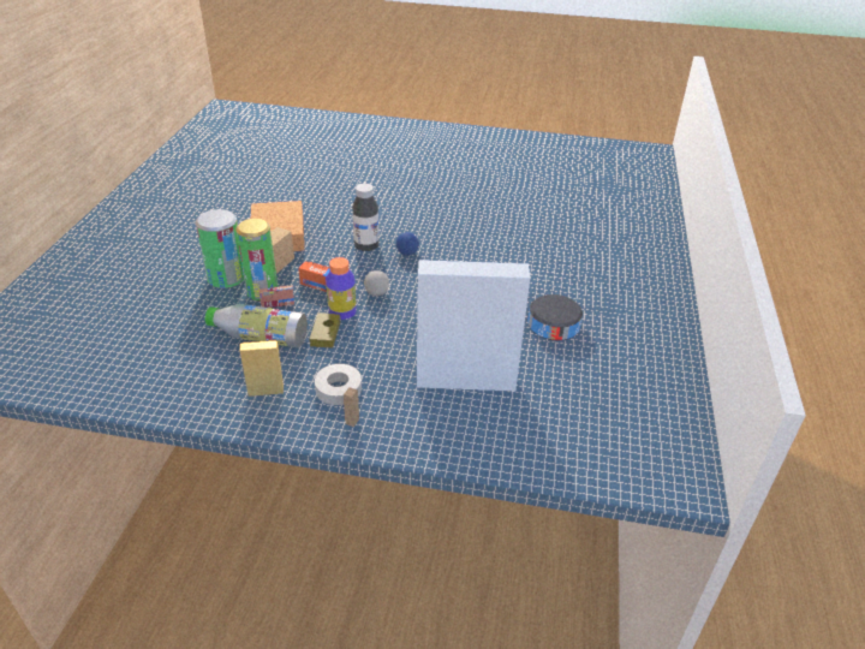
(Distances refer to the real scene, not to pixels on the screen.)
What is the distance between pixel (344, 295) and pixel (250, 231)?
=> 17.7cm
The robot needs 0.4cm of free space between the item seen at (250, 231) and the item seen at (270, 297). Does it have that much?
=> yes
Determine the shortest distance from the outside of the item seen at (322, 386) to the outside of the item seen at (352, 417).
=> 2.6cm
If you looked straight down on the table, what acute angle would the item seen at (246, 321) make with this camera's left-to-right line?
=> 12°
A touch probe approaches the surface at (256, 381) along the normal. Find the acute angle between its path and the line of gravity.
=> 90°
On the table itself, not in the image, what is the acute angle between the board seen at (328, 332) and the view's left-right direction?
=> 85°
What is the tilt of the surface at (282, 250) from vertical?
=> 0°
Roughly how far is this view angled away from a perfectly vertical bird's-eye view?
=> 51°
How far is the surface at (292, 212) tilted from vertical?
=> 90°
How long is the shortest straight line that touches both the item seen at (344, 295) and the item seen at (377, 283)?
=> 3.0cm
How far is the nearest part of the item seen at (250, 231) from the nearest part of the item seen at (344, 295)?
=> 9.7cm
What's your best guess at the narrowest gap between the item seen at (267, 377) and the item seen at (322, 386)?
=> 4.6cm
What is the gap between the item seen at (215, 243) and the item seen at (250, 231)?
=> 2.1cm
